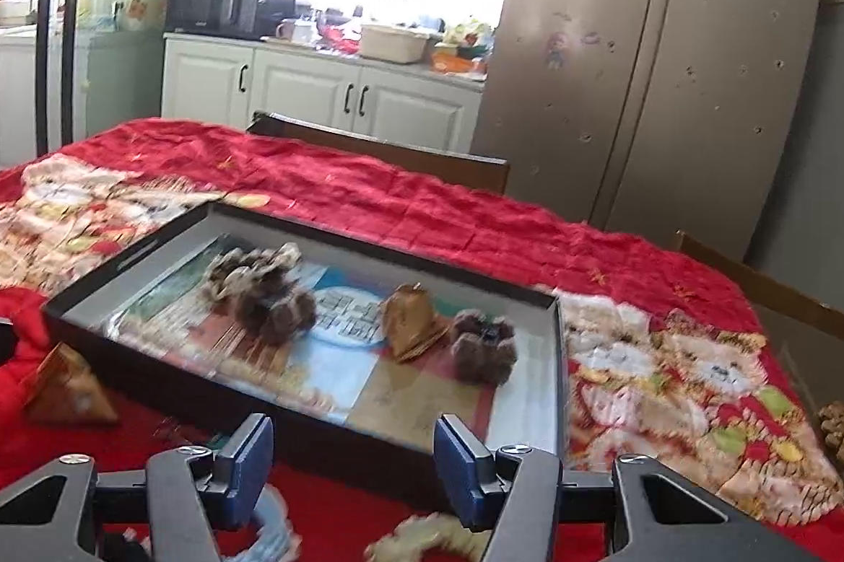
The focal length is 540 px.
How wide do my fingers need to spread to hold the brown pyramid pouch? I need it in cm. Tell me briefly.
The brown pyramid pouch: about 4.2 centimetres.
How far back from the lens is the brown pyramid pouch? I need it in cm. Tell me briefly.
Looks like 37.2 centimetres.
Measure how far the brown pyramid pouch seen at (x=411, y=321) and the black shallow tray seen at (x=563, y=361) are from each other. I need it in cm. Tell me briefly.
roughly 10.8 centimetres
